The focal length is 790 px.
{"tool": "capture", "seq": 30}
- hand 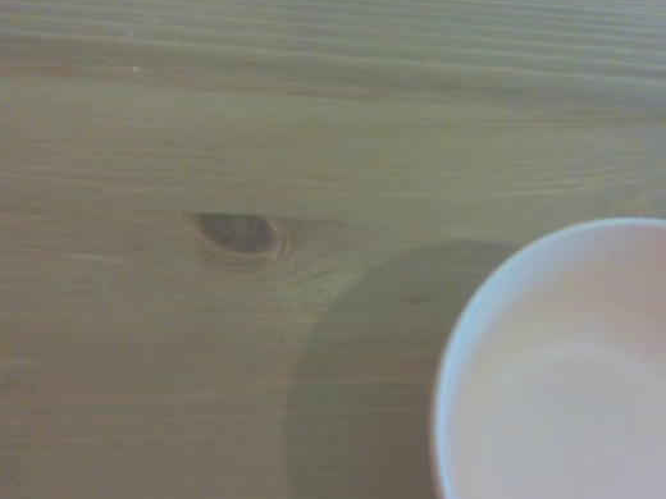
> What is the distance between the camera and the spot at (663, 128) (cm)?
30.6 cm.
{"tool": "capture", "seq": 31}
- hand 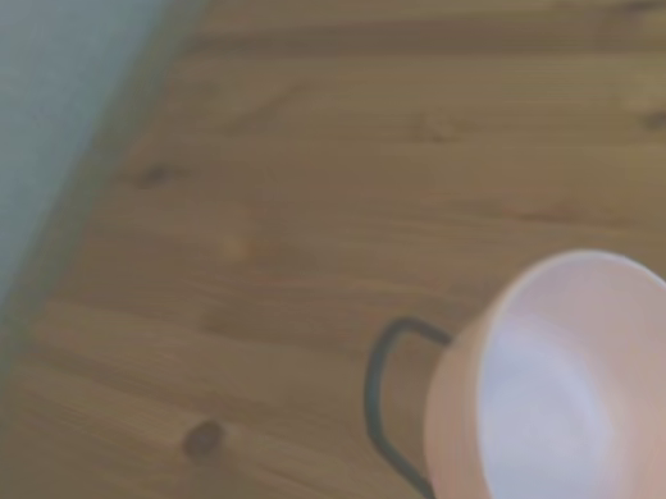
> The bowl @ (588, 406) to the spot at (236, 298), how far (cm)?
24.6 cm.
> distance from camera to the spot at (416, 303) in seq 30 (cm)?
26.7 cm.
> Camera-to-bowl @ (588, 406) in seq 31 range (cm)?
26.7 cm.
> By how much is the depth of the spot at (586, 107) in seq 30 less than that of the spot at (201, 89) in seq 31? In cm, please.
28.0 cm.
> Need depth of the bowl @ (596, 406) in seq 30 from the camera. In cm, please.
26.1 cm.
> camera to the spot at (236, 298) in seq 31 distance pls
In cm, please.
46.6 cm.
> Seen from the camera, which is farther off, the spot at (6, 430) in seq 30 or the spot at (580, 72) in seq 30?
The spot at (580, 72) in seq 30.
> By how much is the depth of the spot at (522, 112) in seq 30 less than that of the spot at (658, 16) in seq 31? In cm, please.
10.9 cm.
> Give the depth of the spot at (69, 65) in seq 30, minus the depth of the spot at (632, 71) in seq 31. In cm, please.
-12.0 cm.
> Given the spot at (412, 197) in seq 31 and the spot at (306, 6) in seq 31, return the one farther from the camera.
The spot at (306, 6) in seq 31.
